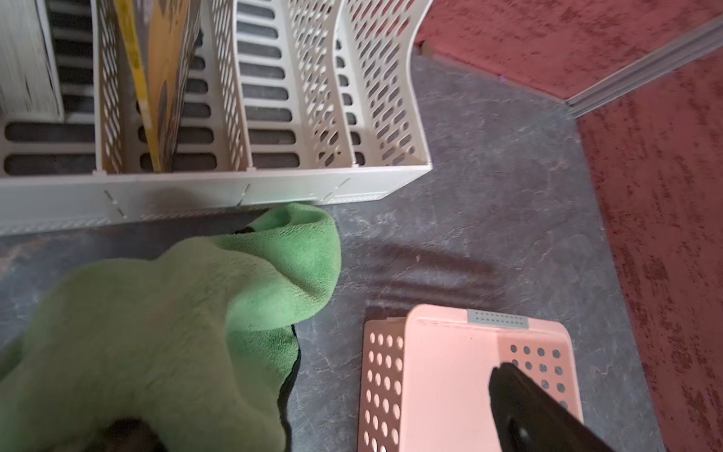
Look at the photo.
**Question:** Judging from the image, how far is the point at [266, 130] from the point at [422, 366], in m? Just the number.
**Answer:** 0.281

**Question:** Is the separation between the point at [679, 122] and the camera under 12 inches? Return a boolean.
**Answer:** false

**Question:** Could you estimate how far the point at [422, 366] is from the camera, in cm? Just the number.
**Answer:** 33.1

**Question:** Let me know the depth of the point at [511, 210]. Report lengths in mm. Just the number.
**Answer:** 471

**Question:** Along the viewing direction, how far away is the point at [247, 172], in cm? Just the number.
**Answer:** 19.3

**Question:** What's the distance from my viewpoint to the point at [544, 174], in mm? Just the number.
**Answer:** 537

